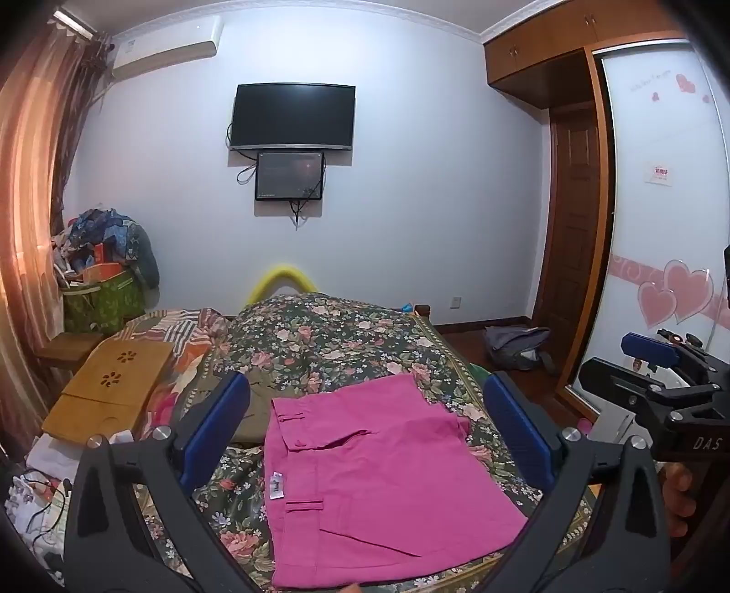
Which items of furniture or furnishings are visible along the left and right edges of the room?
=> Curtains, a wooden door, a sliding door and overhead cupboards
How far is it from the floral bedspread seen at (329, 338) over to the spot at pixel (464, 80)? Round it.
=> 205 centimetres
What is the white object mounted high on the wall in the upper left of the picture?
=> It is an air conditioning unit.
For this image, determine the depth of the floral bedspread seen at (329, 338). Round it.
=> 81 centimetres
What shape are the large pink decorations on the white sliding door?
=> Heart-shaped
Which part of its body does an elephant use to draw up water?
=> Its trunk
